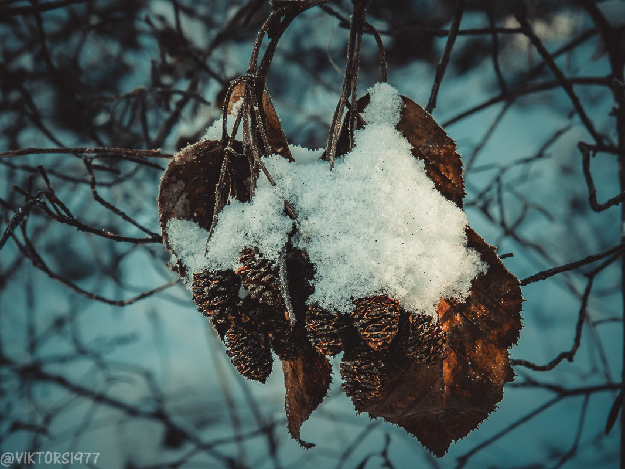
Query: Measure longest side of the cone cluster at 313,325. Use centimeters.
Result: Probably 4.9 cm.
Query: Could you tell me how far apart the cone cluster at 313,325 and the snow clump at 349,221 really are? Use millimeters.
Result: Straight line: 21 mm.
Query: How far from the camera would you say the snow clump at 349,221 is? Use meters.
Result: I'd say 0.087 m.
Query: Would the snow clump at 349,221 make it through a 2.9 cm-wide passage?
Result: Nope
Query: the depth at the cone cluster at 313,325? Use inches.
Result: The camera is 3.2 in from the cone cluster at 313,325.
